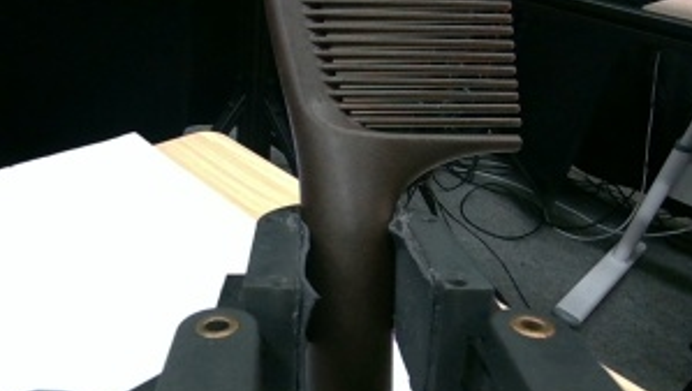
> Tell me the distance from the viewpoint to the surface at (225, 121).
It's about 1.43 m away.
> What is the distance between the camera and the surface at (63, 61)?
It's about 0.69 m away.
> Is the surface at (378, 299) nearer to the point the photo was taken from than the surface at (609, 338)? Answer yes or no.
yes
> Report the depth value at the surface at (241, 91).
1.44 m.
> does the surface at (623, 204) exceed 1 m in distance from the camera
Answer yes or no.
yes
